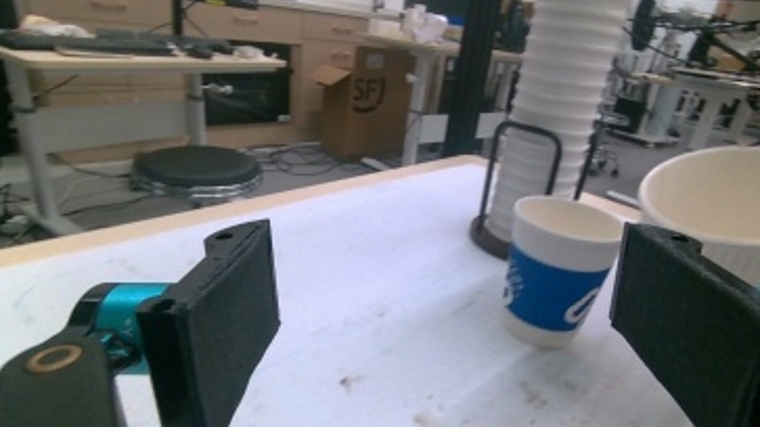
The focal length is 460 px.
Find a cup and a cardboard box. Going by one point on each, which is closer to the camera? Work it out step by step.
Cup: pixel (560, 250), depth ≈ 28.8 cm
Cardboard box: pixel (365, 105), depth ≈ 273.1 cm
Depths: 28.8 < 273.1
Closer to the camera: cup
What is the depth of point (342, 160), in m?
2.82
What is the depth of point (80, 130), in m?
1.62
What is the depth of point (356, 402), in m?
0.26
